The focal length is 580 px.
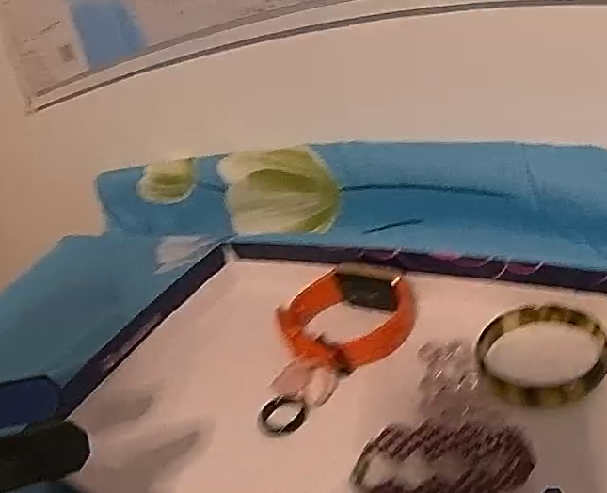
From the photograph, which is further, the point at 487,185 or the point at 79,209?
the point at 79,209

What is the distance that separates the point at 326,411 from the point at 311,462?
0.029 metres

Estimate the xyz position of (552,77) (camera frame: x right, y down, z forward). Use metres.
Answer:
(0.145, -0.109, 0.320)

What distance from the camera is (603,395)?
0.207 meters

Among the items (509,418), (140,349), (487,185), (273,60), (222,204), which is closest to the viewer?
(509,418)

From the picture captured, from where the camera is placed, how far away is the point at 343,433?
0.236 m

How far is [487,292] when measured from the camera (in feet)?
0.896

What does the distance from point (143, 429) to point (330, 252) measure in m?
0.141

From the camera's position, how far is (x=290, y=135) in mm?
461

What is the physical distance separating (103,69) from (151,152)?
10.5cm

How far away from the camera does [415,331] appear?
27.9 centimetres

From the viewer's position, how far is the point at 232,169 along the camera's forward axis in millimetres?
491

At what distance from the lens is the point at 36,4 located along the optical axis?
0.563m

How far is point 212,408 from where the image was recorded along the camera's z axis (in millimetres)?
279

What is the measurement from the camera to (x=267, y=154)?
469 millimetres

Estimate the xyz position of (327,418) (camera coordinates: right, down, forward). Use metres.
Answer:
(0.010, 0.076, 0.247)

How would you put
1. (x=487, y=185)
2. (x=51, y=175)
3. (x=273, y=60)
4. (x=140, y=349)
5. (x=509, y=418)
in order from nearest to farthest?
(x=509, y=418), (x=140, y=349), (x=487, y=185), (x=273, y=60), (x=51, y=175)

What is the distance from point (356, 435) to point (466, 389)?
0.168ft

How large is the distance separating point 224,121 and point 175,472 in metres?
0.327

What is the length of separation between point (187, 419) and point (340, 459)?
3.57 inches

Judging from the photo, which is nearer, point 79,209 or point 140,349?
point 140,349

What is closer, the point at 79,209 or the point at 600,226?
the point at 600,226

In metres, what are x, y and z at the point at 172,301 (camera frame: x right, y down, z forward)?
(-0.080, 0.031, 0.345)
